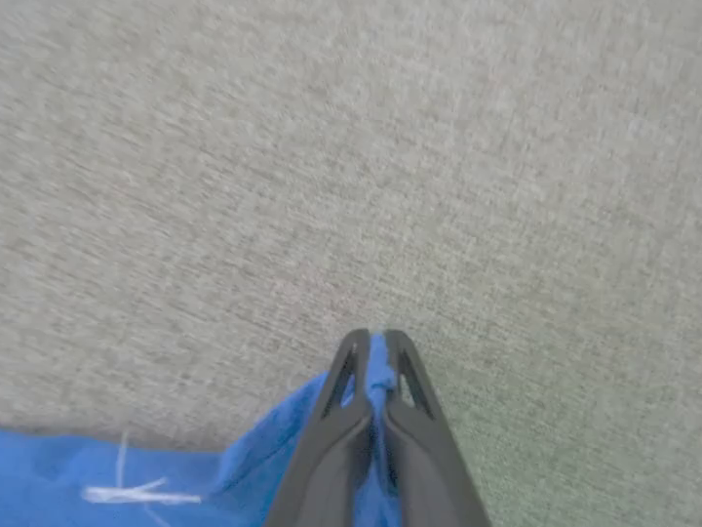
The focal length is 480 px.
[request] Give me the range from the camera to the spot at pixel <535, 432>. Answer in a sentence.
[reply] The range from the camera to the spot at pixel <535, 432> is 10.0 cm.
[request] Camera-to-spot at pixel <368, 182> range? Answer in a sentence.
[reply] Along the camera's viewing axis, the spot at pixel <368, 182> is 11.7 cm out.
[request] Find the distance between the spot at pixel <152, 342> and the camera. Answer in a sentence.
[reply] The camera is separated from the spot at pixel <152, 342> by 10.7 cm.
[request] Looking at this photo, is the spot at pixel <461, 5> or the spot at pixel <70, 386> farther from where the picture was taken? Answer in a sentence.
[reply] Of the spot at pixel <461, 5> and the spot at pixel <70, 386>, the more remote from the camera is the spot at pixel <461, 5>.
[request] How far from the camera would you say the spot at pixel <481, 18> is? Answer in a sentence.
[reply] The range from the camera to the spot at pixel <481, 18> is 12.9 cm.
[request] Depth of the spot at pixel <114, 174> from the viewer? Answer in a sentence.
[reply] The camera sees the spot at pixel <114, 174> at a depth of 11.7 cm.
[request] What's the 3D distance the spot at pixel <461, 5> to the spot at pixel <368, 182>? Answer in a sentence.
[reply] The 3D distance between the spot at pixel <461, 5> and the spot at pixel <368, 182> comes to 5.5 cm.
